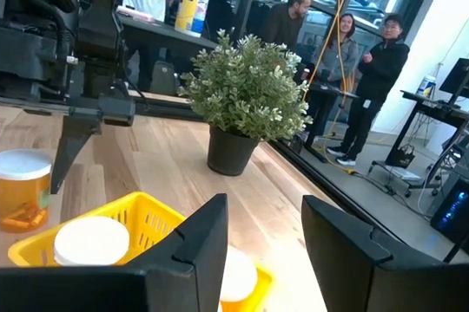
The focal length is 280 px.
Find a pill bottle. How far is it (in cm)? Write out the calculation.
Position in the image: (20, 167)
Endpoints: (19, 149), (19, 232)
Span in pixels = 232 - 149 = 83 px
Actual span ≈ 7.6 cm
Depth = focal length * actual span / span in pixels = 280 * 7.6 / 83 = 25.6 cm
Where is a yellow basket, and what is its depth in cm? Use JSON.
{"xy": [148, 217], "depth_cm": 26.2}
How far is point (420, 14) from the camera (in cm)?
381.2
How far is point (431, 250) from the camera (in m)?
2.11
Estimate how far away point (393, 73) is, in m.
2.62
